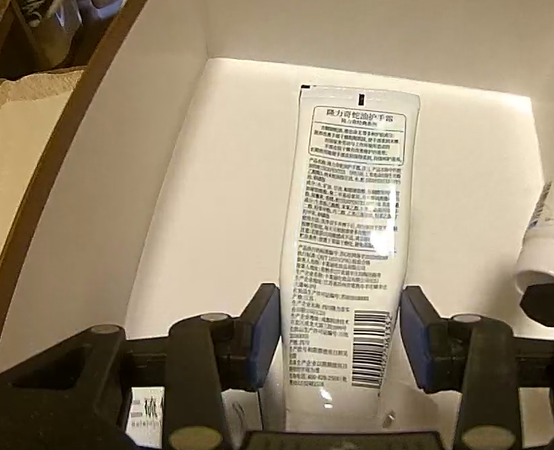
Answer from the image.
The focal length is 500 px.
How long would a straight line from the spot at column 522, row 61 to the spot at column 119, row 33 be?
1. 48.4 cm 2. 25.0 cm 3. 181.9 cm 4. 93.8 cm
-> 2
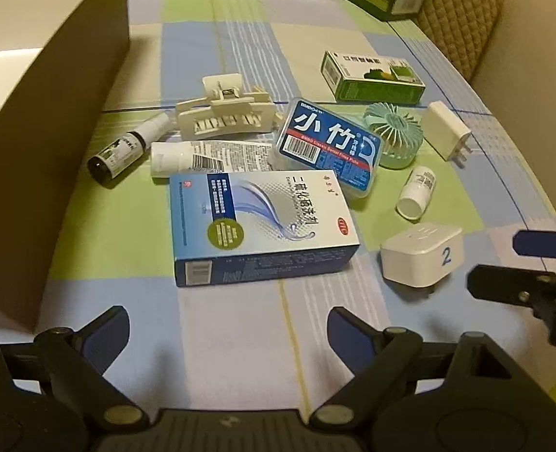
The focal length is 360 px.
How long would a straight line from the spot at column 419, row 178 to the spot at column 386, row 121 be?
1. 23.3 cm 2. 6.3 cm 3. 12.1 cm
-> 2
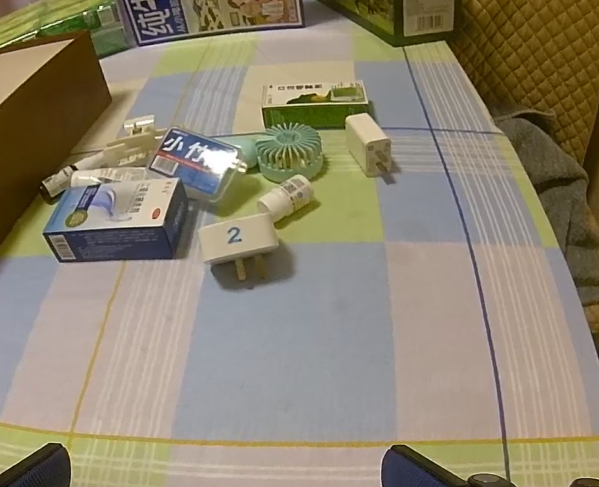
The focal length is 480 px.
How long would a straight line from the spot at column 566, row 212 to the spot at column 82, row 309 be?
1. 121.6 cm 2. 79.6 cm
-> 2
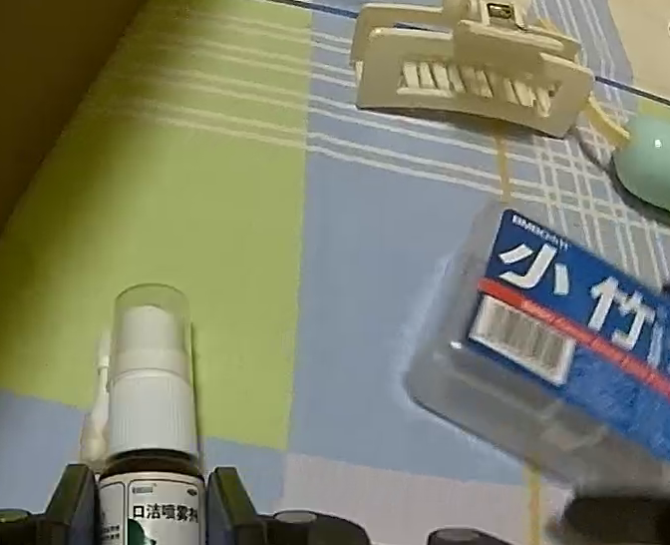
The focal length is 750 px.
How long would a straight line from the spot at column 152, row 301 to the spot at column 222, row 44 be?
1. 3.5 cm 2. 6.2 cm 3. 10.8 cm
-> 3
